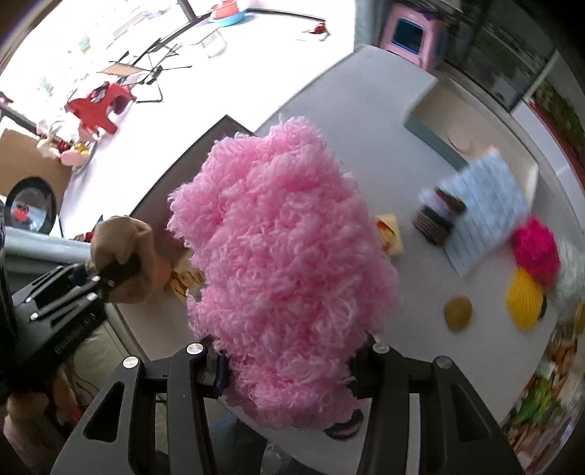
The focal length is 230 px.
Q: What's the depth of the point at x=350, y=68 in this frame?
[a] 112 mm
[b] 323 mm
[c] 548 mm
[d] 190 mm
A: b
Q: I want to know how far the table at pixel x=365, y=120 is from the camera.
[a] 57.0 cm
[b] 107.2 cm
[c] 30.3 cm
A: c
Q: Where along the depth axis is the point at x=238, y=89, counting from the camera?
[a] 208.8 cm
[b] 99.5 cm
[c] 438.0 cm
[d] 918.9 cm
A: b
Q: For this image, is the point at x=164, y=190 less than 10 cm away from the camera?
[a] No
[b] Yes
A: a
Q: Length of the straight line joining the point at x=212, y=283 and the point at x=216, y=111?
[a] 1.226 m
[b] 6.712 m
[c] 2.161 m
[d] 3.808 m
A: a
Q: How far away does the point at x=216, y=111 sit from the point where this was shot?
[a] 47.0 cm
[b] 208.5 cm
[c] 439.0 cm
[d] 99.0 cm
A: d
